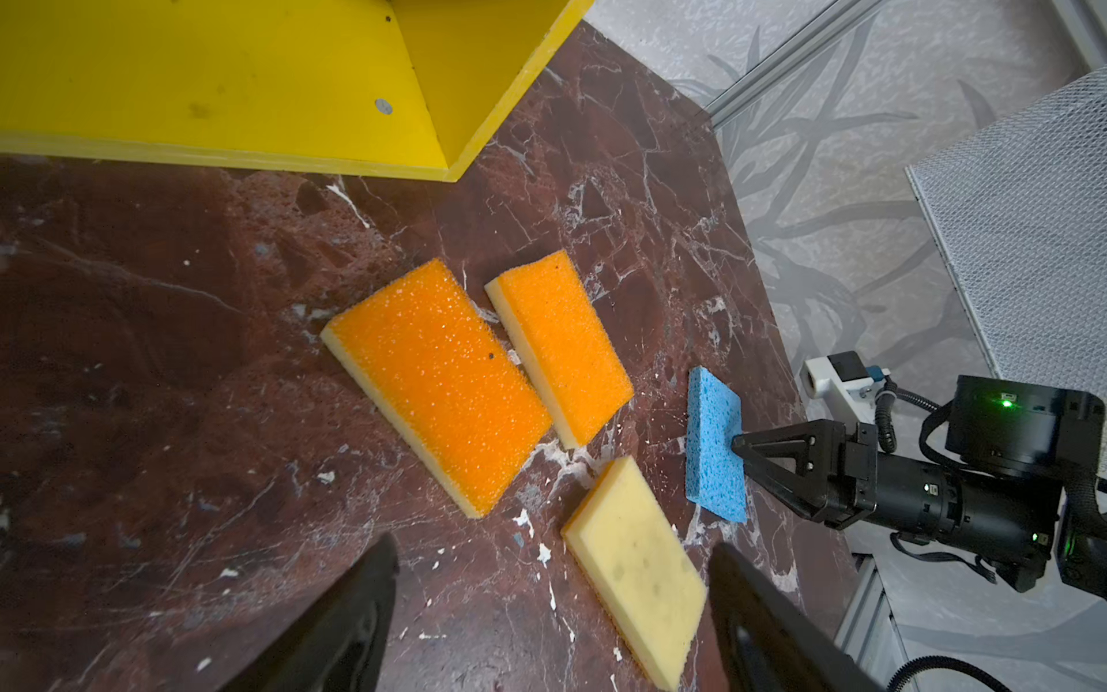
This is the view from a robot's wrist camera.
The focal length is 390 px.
Taking the light blue sponge at pixel (712, 484) as the reference point, is the orange sponge at pixel (413, 342) to the right or to the left in the picture?
left
Does the orange sponge at pixel (413, 342) measure wider than 20 centimeters? Yes or no?
no
Measured from the camera, is the orange sponge at pixel (413, 342) farther or closer than the light blue sponge at pixel (712, 484)?
closer
Down or up: in the picture, where is the orange sponge at pixel (413, 342) compared with the light blue sponge at pixel (712, 484)?
up
